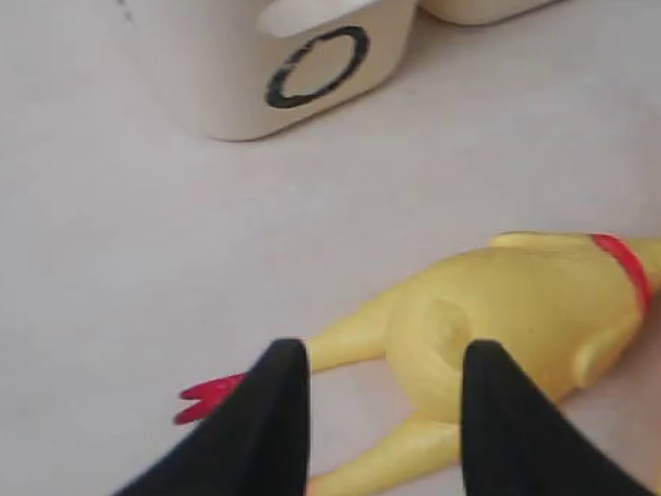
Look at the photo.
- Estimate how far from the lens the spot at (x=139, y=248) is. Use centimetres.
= 41.5
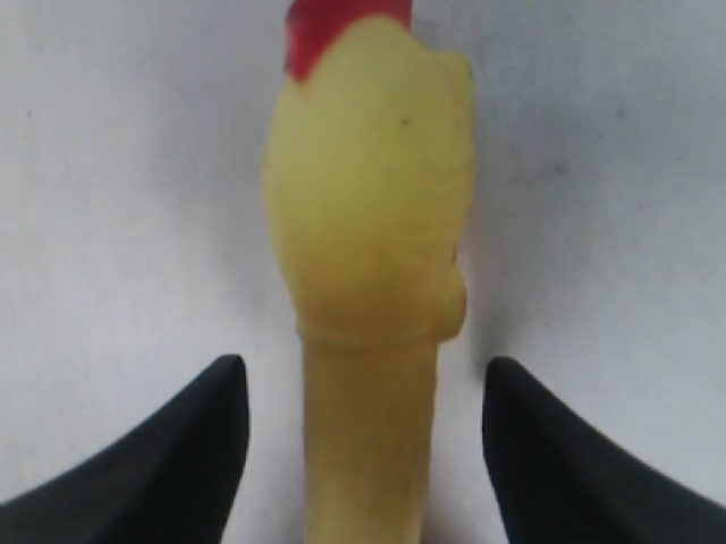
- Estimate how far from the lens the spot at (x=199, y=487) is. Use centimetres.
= 8.7
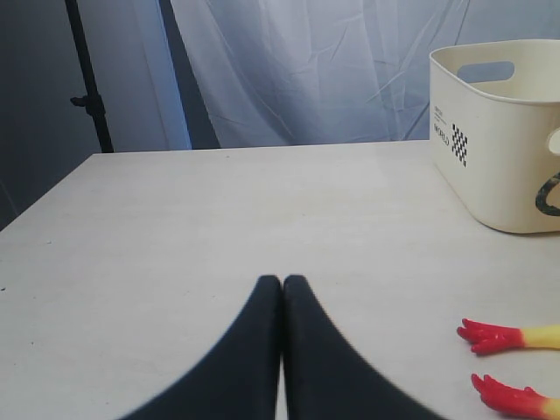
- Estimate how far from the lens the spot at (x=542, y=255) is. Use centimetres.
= 42.1
